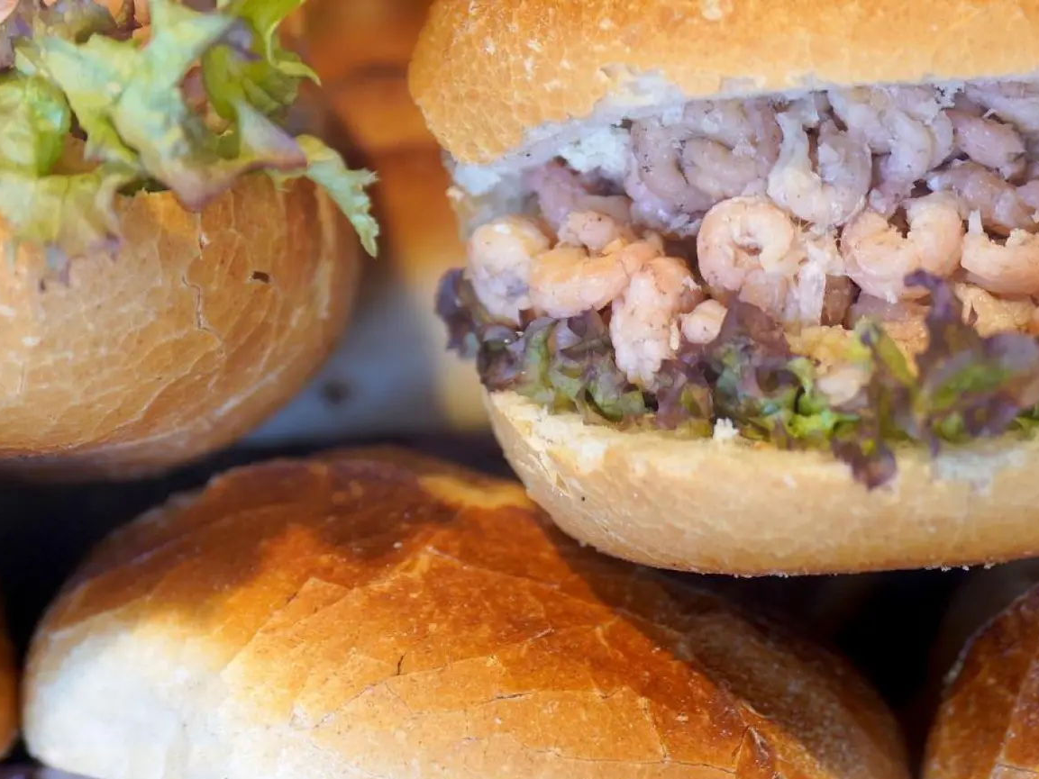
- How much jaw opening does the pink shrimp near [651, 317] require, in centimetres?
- approx. 0.8 centimetres
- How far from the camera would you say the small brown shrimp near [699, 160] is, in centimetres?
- approx. 19.3 centimetres
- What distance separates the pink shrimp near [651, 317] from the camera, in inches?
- approx. 7.5 inches
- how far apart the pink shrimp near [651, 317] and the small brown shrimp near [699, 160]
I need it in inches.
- approx. 0.7 inches
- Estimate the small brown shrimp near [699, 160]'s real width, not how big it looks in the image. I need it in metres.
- approx. 0.010 metres
